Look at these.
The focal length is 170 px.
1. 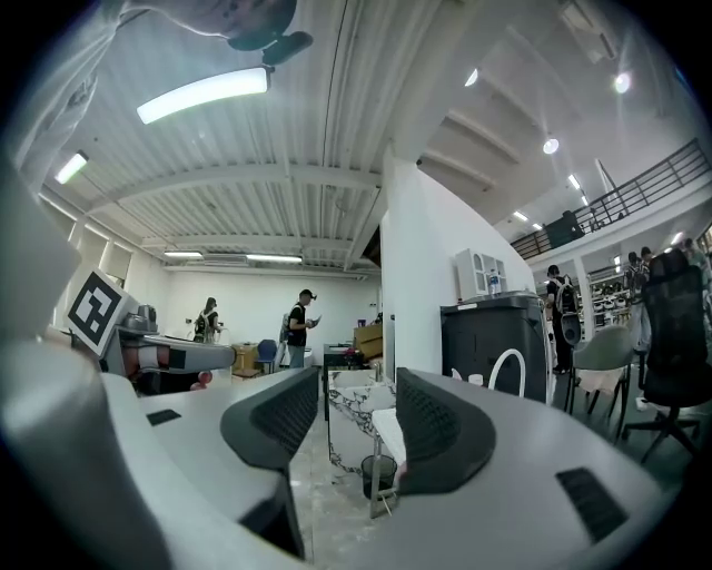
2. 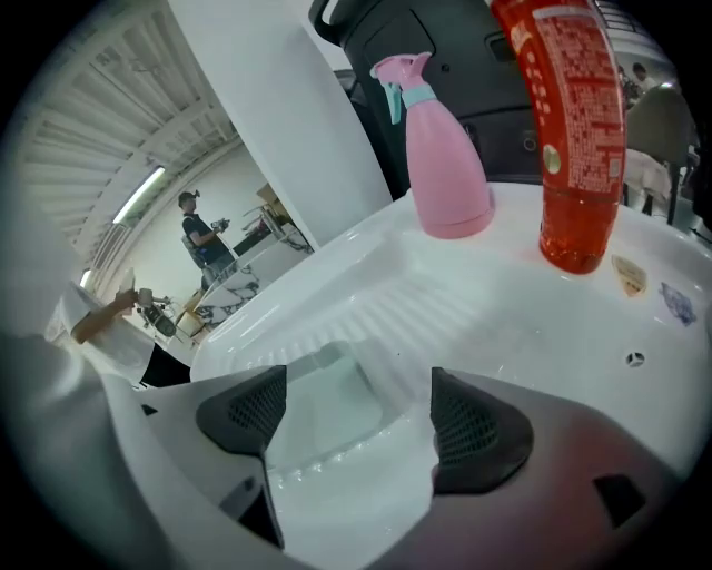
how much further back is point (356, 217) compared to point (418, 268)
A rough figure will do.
0.2 metres.
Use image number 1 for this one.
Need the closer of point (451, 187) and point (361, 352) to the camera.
Point (361, 352).
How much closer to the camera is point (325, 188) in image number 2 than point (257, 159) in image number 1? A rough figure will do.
1.1 metres.
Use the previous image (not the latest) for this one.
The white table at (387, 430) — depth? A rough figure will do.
0.6 metres.
